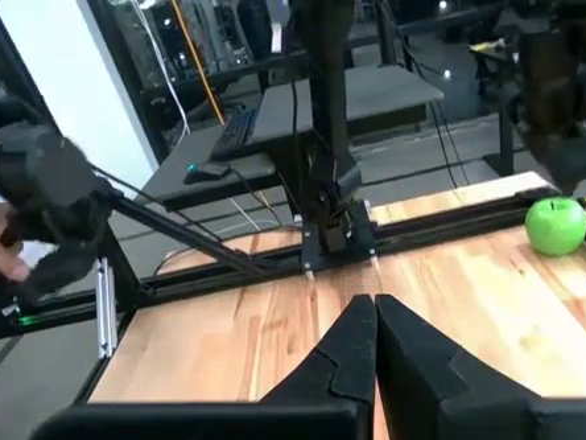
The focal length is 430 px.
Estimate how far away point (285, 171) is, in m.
1.041
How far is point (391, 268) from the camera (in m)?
0.674
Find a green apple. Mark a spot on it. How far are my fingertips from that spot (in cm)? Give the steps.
Where the fingertips would meet: at (379, 309), depth ≈ 10.9 cm
Green apple: at (557, 218), depth ≈ 58.8 cm
Ahead = object depth - fingertip depth = 58.8 - 10.9 = 47.9 cm
Right of the fingertips ≈ 29.3 cm
Down from the fingertips ≈ -4.4 cm
Total distance = sqrt(ahead^2 + right^2 + down^2) = sqrt(47.9^2 + 29.3^2 + (-4.4)^2) = 56.3 cm
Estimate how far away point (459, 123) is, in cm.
366.0
